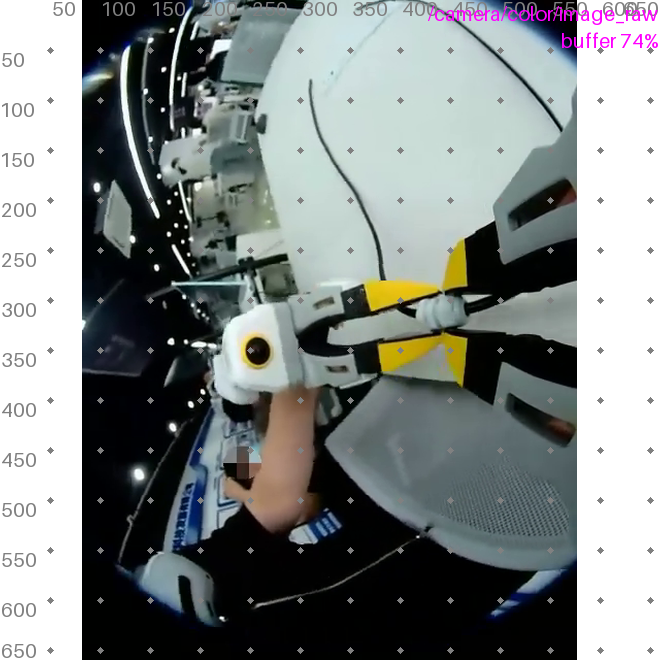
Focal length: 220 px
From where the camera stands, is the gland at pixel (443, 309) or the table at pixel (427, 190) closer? gland
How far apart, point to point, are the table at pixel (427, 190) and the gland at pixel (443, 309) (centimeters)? 18.2
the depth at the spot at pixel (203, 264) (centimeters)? 433.1
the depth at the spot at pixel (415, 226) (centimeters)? 24.3
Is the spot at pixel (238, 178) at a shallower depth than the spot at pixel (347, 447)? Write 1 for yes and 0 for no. 0
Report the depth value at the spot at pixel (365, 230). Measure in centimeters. 32.9
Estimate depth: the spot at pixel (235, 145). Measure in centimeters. 207.9
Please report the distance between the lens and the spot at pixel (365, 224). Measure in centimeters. 32.4
